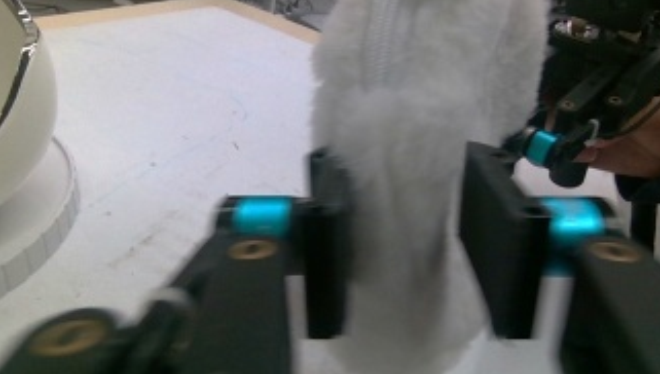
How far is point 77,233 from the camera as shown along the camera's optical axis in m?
0.225

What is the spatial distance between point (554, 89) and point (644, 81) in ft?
0.139

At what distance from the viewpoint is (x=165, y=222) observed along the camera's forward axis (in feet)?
0.798

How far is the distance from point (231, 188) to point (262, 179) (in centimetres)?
2.3

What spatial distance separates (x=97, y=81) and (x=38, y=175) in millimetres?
141

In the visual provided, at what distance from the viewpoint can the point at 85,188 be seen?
25.1 cm

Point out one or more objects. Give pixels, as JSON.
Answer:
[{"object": "fur", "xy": [424, 85]}]

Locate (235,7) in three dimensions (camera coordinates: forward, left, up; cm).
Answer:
(58.0, 12.0, 23.2)

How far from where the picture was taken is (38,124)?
0.178 metres

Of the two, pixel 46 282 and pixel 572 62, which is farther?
pixel 572 62

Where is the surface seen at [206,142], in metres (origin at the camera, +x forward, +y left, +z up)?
(0.313, 0.083, 0.030)

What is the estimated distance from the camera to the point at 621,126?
20.6cm

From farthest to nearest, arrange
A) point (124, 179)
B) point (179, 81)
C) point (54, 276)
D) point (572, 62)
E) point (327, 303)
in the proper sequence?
1. point (179, 81)
2. point (124, 179)
3. point (572, 62)
4. point (54, 276)
5. point (327, 303)

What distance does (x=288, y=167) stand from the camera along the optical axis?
0.313 m

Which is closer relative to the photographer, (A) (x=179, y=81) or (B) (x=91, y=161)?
(B) (x=91, y=161)

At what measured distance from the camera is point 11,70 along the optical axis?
7.32 inches

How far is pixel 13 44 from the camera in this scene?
18.2cm

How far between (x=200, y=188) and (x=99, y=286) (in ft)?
0.277
